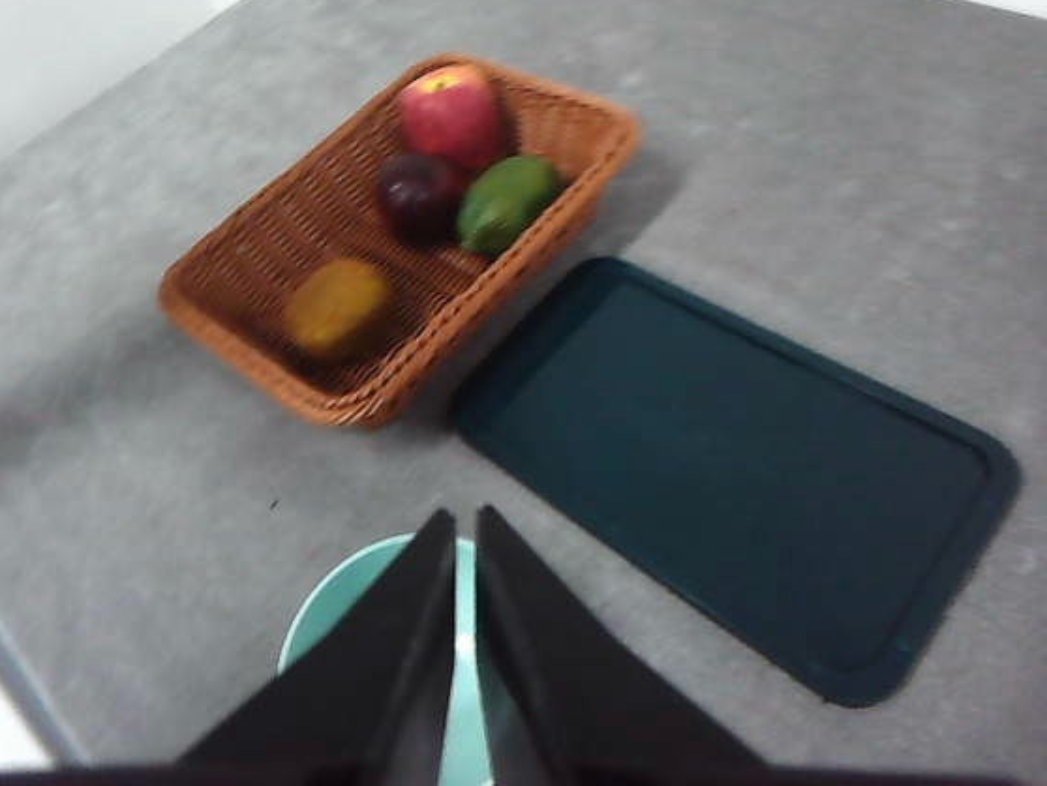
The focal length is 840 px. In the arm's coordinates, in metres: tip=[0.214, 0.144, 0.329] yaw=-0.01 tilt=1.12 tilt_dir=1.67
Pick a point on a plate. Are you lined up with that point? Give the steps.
Plate: pixel (738, 458)
Spot straight below the gripper: below the picture
Offset right in the picture ~ 0.086 m
Offset up in the picture ~ 0.195 m
Picture right, in the arm's axes = (cos(yaw), sin(yaw)) = (cos(-0.01), sin(-0.01)) = (1.000, -0.010)
Picture up, in the arm's axes = (-sin(yaw), cos(yaw)) = (0.010, 1.000)
Move = offset right * picture right + offset up * picture up = 0.086 * (1.000, -0.010) + 0.195 * (0.010, 1.000) = (0.088, 0.194) m
Target = tip + move = (0.214, 0.144) + (0.088, 0.194) = (0.302, 0.338) m
Distance to move = sqrt(0.088**2 + 0.194**2) = 0.213 m
Lined up (within 0.02 m)? 0.213 >= 0.02, so no
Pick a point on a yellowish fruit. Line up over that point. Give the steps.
Yellowish fruit: pixel (338, 304)
Spot straight below the gripper: below the picture
Offset right in the picture ~ -0.128 m
Offset up in the picture ~ 0.293 m
Picture right, in the arm's axes = (cos(yaw), sin(yaw)) = (cos(-0.01), sin(-0.01)) = (1.000, -0.010)
Picture up, in the arm's axes = (-sin(yaw), cos(yaw)) = (0.010, 1.000)
Move = offset right * picture right + offset up * picture up = -0.128 * (1.000, -0.010) + 0.293 * (0.010, 1.000) = (-0.125, 0.294) m
Target = tip + move = (0.214, 0.144) + (-0.125, 0.294) = (0.089, 0.438) m
Distance to move = sqrt((-0.125)**2 + 0.294**2) = 0.319 m
Lined up to begin with (within 0.02 m)? 0.319 >= 0.02, so no
